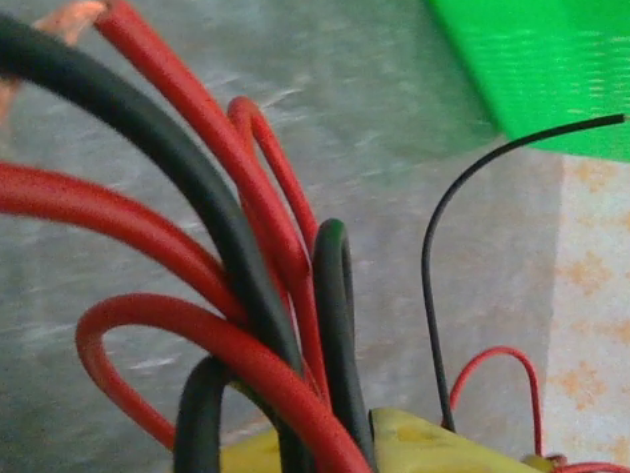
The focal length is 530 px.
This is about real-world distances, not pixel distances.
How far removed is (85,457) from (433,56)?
0.713 ft

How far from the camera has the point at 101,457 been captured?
0.340ft

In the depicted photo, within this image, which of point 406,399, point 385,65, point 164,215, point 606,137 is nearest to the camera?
point 164,215

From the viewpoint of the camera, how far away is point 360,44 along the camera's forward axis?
0.610 ft

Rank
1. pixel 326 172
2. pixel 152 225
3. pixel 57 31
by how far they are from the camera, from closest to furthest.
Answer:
pixel 152 225, pixel 57 31, pixel 326 172

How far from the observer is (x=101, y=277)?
0.103m

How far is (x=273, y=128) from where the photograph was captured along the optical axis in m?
0.146

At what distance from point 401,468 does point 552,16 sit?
0.194 m

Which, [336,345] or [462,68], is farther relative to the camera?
[462,68]

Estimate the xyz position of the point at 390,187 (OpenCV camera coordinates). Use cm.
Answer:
(3.1, -2.0, 21.1)

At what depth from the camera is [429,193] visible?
24.8cm

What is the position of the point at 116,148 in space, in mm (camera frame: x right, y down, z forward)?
(-38, -17, 104)

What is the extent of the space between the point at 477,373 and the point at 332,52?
243 millimetres

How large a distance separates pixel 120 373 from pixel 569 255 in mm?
685

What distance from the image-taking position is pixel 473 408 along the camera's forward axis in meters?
0.328

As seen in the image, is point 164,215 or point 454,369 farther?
point 454,369

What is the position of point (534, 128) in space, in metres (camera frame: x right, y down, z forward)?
(0.132, -0.065, 0.306)

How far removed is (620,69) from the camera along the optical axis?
204 mm

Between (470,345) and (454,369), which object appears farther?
(470,345)

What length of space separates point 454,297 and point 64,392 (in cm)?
22.6

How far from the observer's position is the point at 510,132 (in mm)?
328

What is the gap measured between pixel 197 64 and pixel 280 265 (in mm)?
75

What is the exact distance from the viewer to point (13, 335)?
89 millimetres
